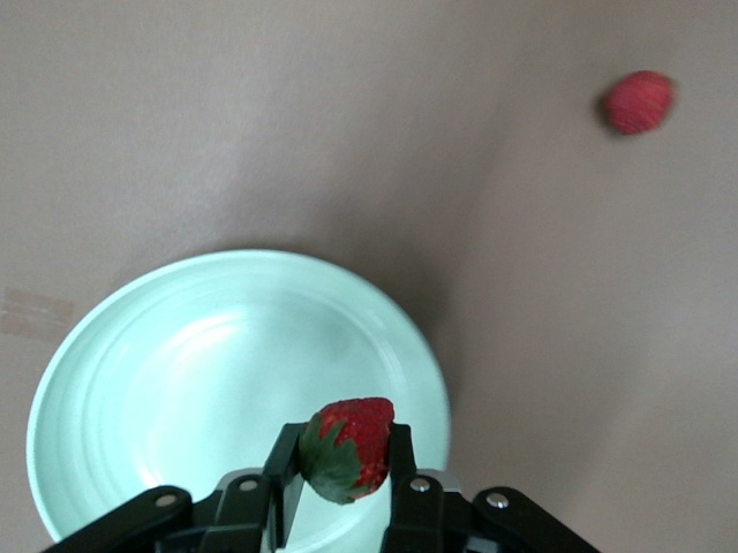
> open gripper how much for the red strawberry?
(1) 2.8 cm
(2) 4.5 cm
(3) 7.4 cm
(1) 2.8 cm
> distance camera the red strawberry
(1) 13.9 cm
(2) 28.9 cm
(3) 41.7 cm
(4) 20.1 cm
(1) 13.9 cm
